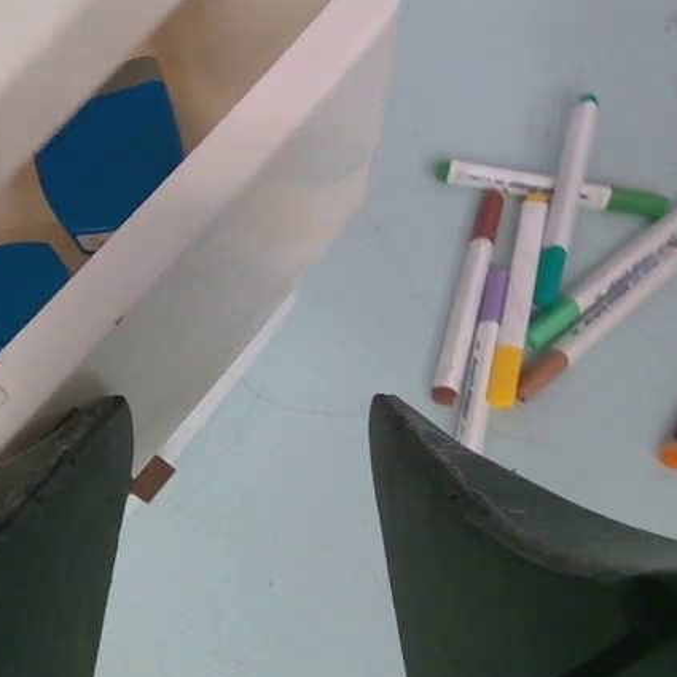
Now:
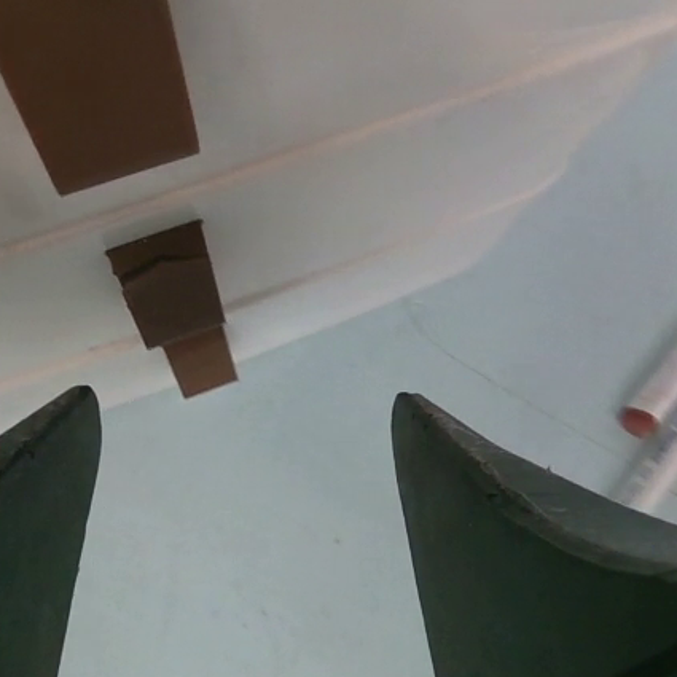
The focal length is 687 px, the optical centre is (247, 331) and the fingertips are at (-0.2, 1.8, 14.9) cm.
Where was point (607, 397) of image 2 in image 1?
[418, 385]
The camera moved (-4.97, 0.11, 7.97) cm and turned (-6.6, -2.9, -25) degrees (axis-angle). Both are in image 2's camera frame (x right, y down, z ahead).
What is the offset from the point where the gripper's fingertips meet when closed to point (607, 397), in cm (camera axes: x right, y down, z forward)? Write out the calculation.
Same point in image 1: (418, 385)
Lens distortion: small
Without the rotation = (418, 385) rotated by (6.6, 2.9, 25) degrees = (431, 383)
Disparity in x = 431 - 607 = -176 px
Pixels from centre = 431 - 247 = 184 px
Depth = (focal length * move right - pixels from centre * move ahead) / disparity = (687 * (-4.97) - 184 * 7.97) / (-176) = (-3414.39 - 1466.48) / (-176) = -4880.87 / (-176) = 27.7 cm
Right of the camera ≈ 14.7 cm
Down from the camera ≈ 2.7 cm
Offset = (right, down, depth) - fingertips = (14.7, 2.7, 27.7) - (-0.2, 1.8, 14.9) = (14.9, 0.9, 12.8) cm
Between the fingers? no
